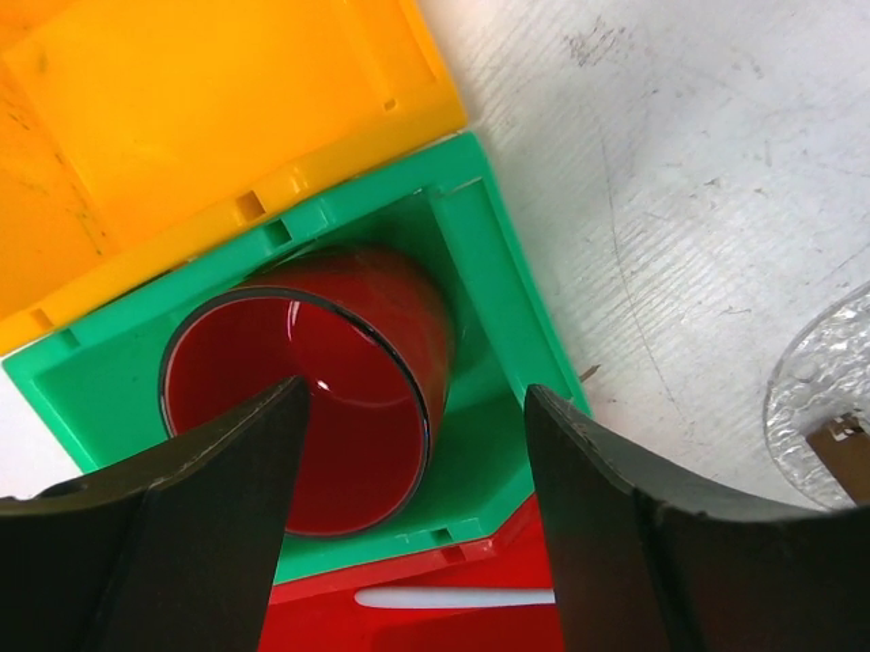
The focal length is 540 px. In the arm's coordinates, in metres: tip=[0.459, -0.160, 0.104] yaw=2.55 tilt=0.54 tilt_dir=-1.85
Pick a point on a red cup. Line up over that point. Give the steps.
Red cup: pixel (362, 429)
Where the gripper would land: (421, 379)
Error right in the image ≈ -0.037 m
Error up in the image ≈ -0.051 m
Image right, in the arm's axes = (cos(yaw), sin(yaw)) = (cos(2.55), sin(2.55)) = (-0.830, 0.558)
Image up, in the arm's axes = (-sin(yaw), cos(yaw)) = (-0.558, -0.830)
Move = error right × image right + error up × image up = -0.037 × (-0.830, 0.558) + (-0.051) × (-0.558, -0.830) = (0.059, 0.022) m
Goal = tip + move = (0.459, -0.160) + (0.059, 0.022) = (0.518, -0.138) m
Distance to move = √(0.059² + 0.022²) = 0.063 m
Lined up before the move (within 0.02 m)? 0.063 ≥ 0.02, so no
